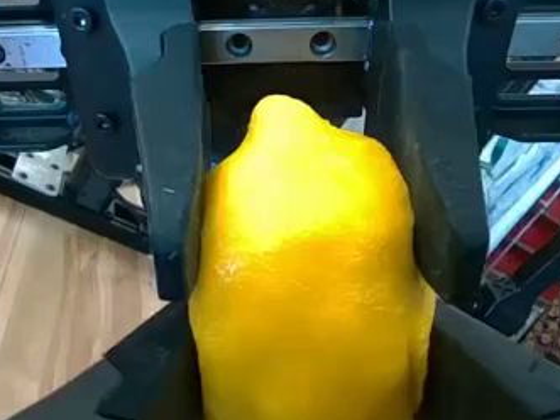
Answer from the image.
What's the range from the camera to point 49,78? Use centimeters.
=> Approx. 14.4 centimeters.
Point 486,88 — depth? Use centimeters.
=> Approx. 13.0 centimeters.
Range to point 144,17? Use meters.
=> Approx. 0.107 meters.
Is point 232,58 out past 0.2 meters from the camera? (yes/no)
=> No.
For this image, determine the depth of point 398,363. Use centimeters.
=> Approx. 8.4 centimeters.
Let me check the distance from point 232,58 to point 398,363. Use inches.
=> Approx. 3.2 inches.
